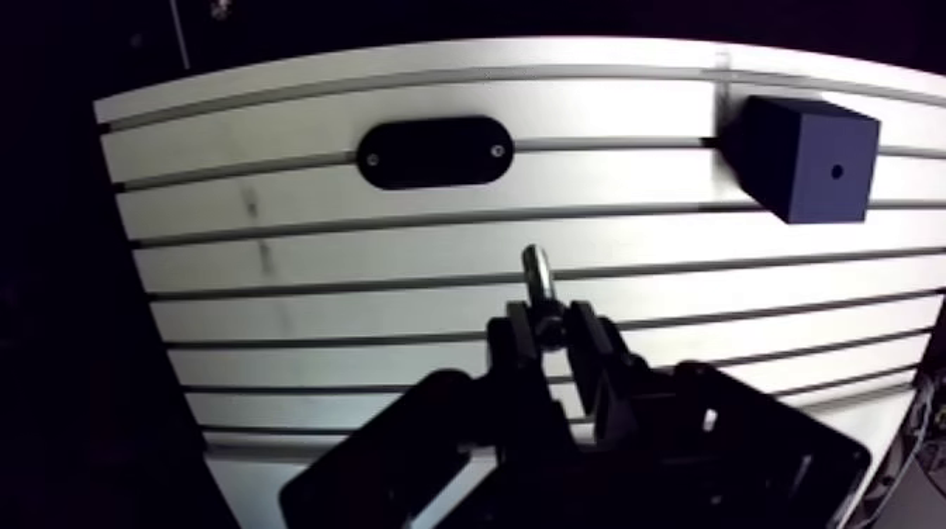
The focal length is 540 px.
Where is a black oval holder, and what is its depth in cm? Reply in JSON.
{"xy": [435, 152], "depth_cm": 34.7}
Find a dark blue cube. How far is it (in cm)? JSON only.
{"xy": [805, 159], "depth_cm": 28.3}
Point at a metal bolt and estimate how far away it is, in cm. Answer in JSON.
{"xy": [538, 277], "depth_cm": 19.0}
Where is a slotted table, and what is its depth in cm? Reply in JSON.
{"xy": [352, 282], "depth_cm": 41.1}
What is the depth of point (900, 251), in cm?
38.8
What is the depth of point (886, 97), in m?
0.324
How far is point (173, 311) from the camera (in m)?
0.421
